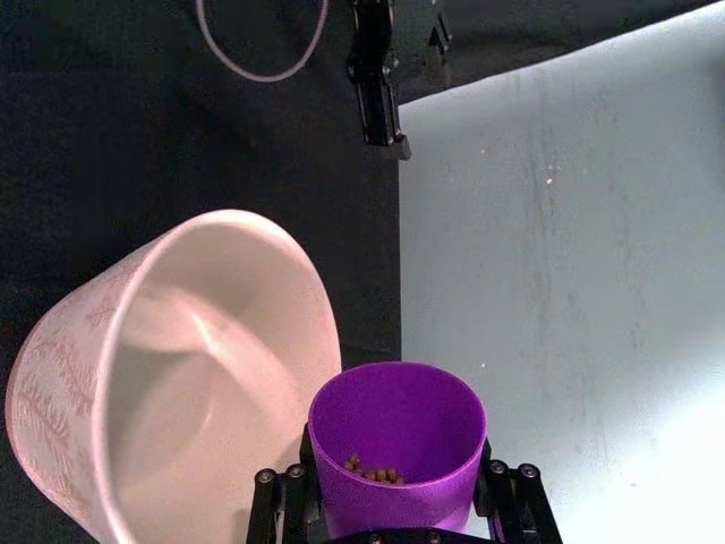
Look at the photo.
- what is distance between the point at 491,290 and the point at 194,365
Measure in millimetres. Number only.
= 648
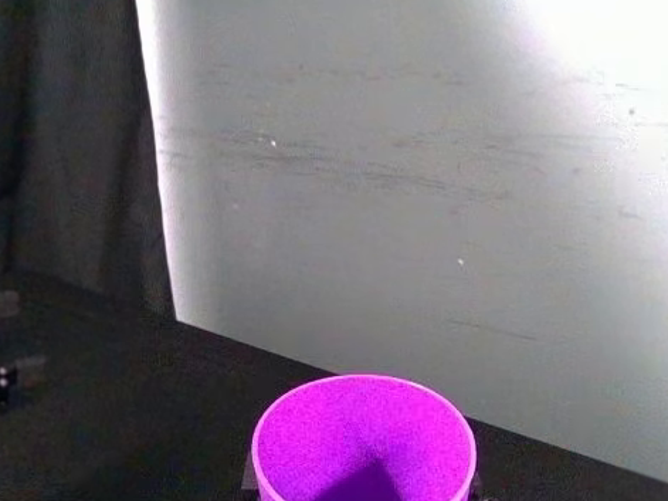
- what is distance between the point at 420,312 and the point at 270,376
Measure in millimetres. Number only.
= 338
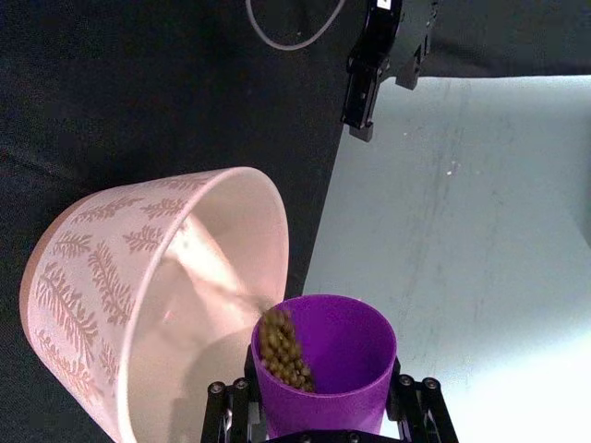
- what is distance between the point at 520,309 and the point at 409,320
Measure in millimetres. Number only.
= 211
